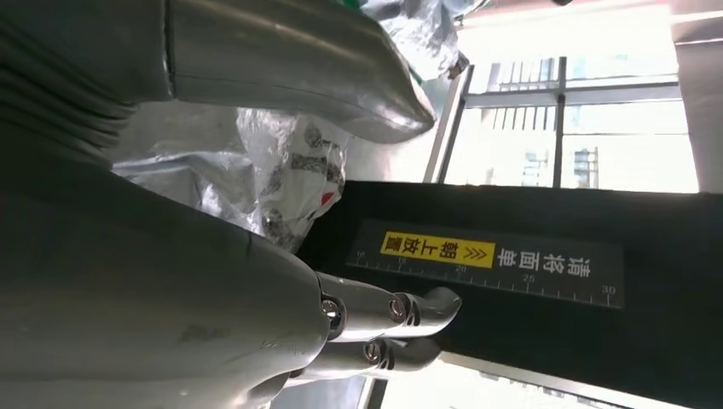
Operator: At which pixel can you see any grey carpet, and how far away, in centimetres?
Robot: I don't see any grey carpet in this image.
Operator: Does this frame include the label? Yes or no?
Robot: yes
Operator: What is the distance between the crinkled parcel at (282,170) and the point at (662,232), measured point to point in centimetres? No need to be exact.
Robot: 26 centimeters
